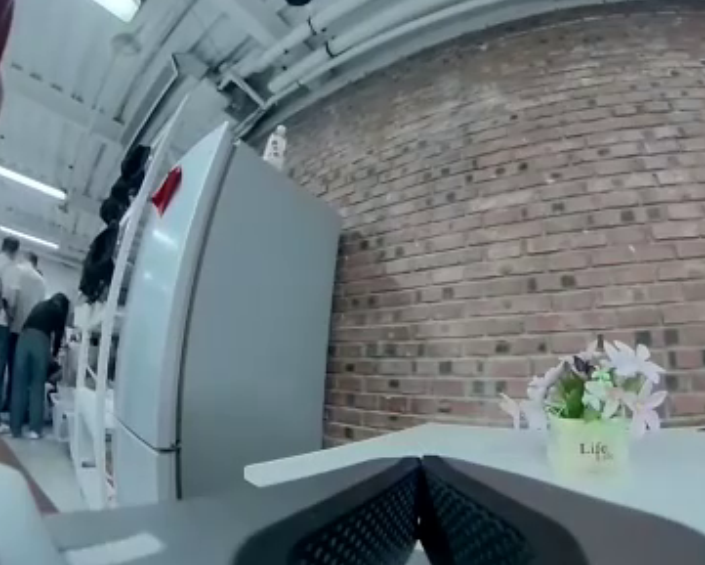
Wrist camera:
Let me know the depth of the brick wall located at 655,188. (Unit: cm) Just the number.
53.9
How far is the flower pot located at 590,413 away from the brick wall located at 655,188? (Unit: cm) Just the number.
74.1
Can you tell how far the flower pot located at 590,413 is from the camera? (Unit: cm) Just the number.
27.4
which is nearer, the spot at 536,393 or the spot at 514,42
spot at 536,393
depth of the spot at 165,235
(Unit: cm) Just the number.
78.6
What's the z-distance of the spot at 356,67 from the camera? (Unit: cm) Just the number.
161.3
